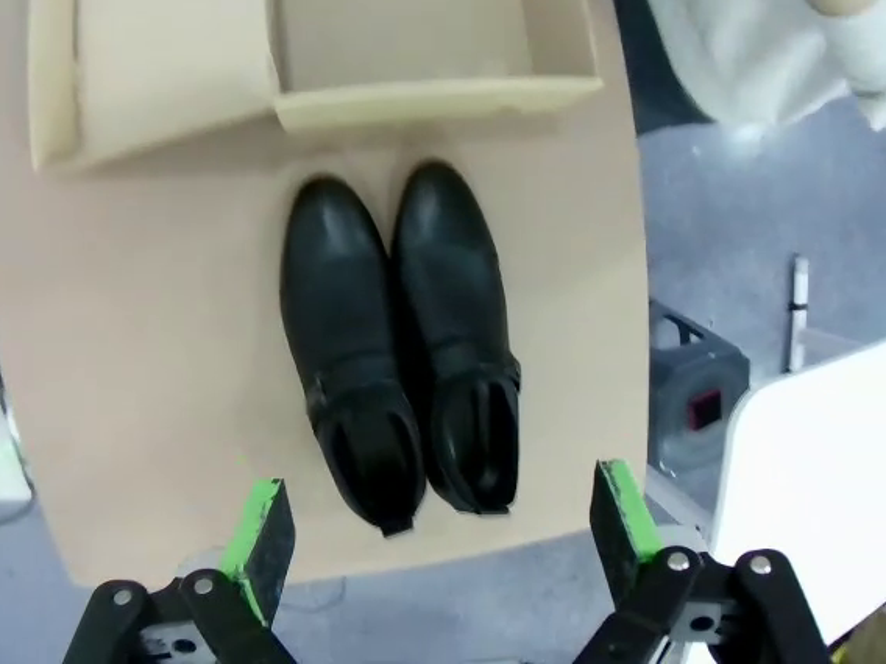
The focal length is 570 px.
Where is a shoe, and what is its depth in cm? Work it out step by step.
Position in the image: (336, 278)
Endpoints: (315, 180), (377, 527)
Size in pixels = sqrt((377 - 315)^2 + (527 - 180)^2) = 352 px
Physical size: about 25.4 cm
Depth = focal length * physical size / size in pixels = 570 * 25.4 / 352 = 41.1 cm
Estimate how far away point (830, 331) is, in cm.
154.2
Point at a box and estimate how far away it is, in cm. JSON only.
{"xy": [217, 21], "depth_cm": 40.3}
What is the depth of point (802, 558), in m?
0.570
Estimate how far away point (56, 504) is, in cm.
45.6
